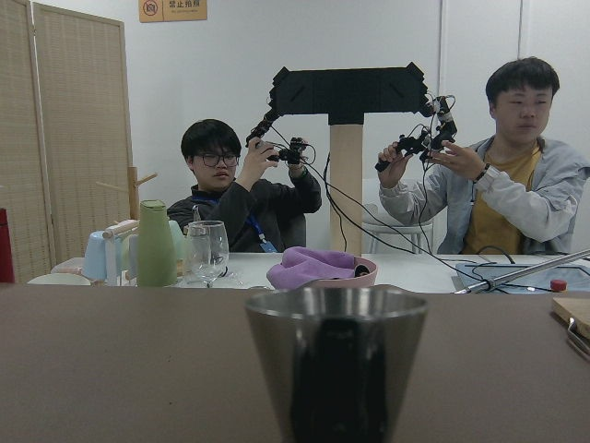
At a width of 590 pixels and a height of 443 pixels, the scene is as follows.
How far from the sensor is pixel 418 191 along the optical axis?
4.879 feet

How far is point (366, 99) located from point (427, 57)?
1442 millimetres

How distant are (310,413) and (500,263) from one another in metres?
1.116

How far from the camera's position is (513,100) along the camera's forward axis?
1.253 m

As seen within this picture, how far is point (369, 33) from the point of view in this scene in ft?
7.904

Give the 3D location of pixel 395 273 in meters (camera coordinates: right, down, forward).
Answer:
(0.265, 0.131, 1.131)

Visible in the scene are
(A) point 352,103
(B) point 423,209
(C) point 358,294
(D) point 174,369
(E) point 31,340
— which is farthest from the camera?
(B) point 423,209

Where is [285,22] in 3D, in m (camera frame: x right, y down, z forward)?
(-0.058, -1.146, 2.441)

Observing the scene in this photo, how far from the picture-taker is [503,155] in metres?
1.376

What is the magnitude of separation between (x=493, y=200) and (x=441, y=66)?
144.1cm

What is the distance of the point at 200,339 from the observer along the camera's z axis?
1.659 feet

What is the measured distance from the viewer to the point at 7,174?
1.665m

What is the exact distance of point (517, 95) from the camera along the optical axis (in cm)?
124.1

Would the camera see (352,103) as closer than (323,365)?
No

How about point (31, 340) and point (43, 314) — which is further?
point (43, 314)

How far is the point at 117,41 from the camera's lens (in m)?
2.025

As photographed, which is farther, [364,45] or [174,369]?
[364,45]

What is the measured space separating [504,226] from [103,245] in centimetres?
115.6

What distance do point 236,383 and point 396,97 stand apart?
98.0 centimetres

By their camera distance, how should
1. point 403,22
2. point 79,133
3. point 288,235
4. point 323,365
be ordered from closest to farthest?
point 323,365 → point 288,235 → point 79,133 → point 403,22

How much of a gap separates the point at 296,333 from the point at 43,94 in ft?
6.606

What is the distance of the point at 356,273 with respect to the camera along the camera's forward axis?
79.0 cm

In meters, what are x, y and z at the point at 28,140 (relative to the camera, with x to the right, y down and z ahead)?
(-1.094, -0.340, 1.749)
